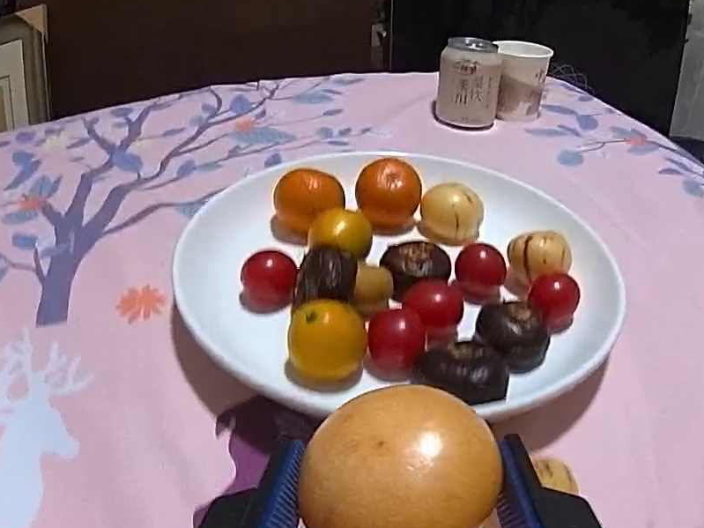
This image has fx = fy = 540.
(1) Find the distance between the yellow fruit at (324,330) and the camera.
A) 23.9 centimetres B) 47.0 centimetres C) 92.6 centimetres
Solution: A)
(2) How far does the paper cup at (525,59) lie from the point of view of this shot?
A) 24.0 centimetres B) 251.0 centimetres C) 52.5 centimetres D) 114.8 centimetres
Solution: C)
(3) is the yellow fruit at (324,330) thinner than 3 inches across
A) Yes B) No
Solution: A)
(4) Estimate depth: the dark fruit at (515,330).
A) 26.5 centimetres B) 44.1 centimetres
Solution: A)
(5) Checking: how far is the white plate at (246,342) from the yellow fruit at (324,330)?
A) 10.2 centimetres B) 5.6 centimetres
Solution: B)
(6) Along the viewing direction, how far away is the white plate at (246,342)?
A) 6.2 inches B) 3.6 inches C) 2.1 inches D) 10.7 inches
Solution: D)
